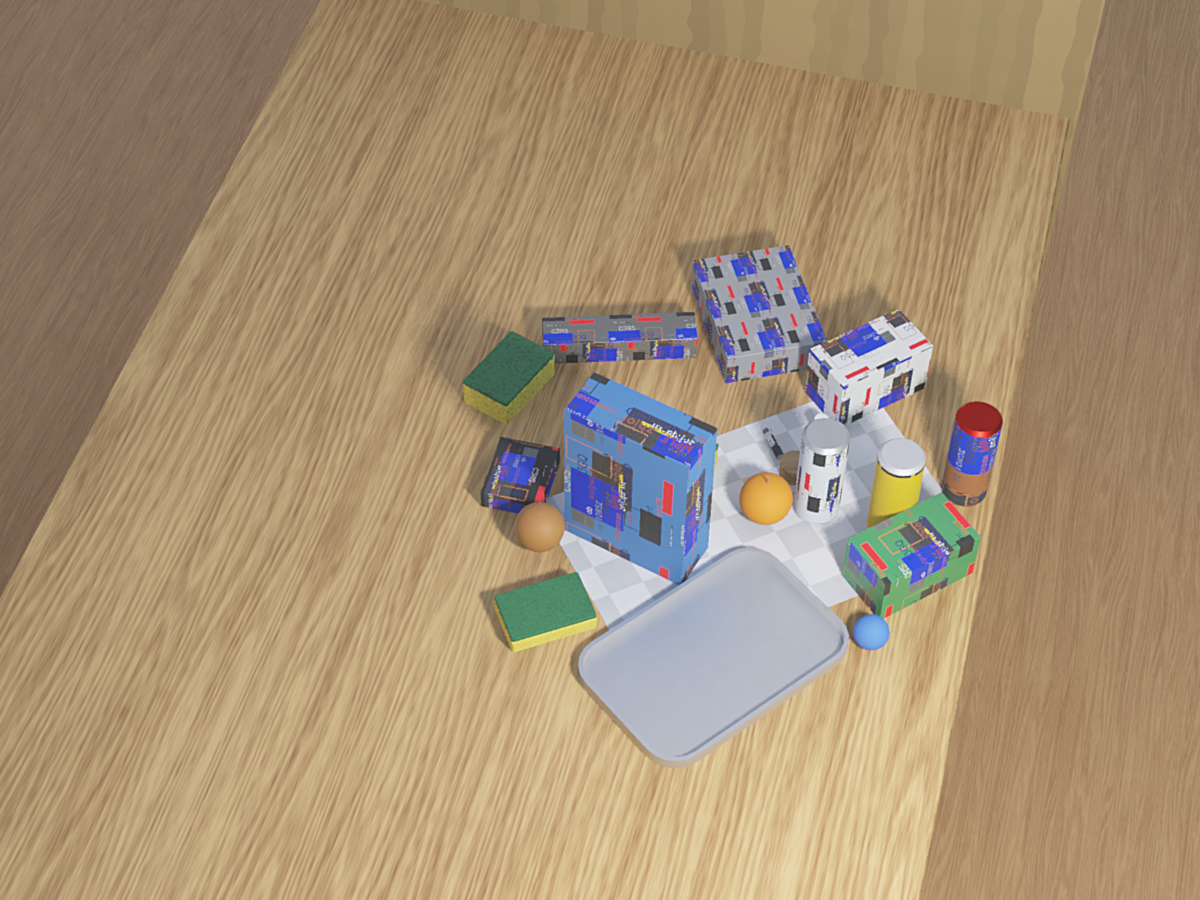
> Report the depth value at the tray at pixel (x=712, y=657).
A) 2.44 metres B) 3.73 metres
A
> What's the camera's distance to the surface at (x=764, y=521)?
A) 1.34 metres B) 2.53 metres
B
> depth of the box at pixel (x=519, y=475)
A) 5.39 metres B) 11.33 metres C) 2.57 metres D) 1.22 metres
C
> The box at pixel (x=519, y=475) from the can at pixel (x=896, y=479), distance?
A) 0.44 metres B) 0.92 metres C) 1.92 metres D) 4.02 metres
A
> Farther one, the surface at (x=768, y=509) or the surface at (x=1102, y=403)?
A) the surface at (x=1102, y=403) B) the surface at (x=768, y=509)
A
> The surface at (x=629, y=777) nearer to the lens than the surface at (x=704, y=241)?
A) No B) Yes
B
> Give me the range from the camera to the can at pixel (x=896, y=479).
A) 2.45 metres B) 3.51 metres
A
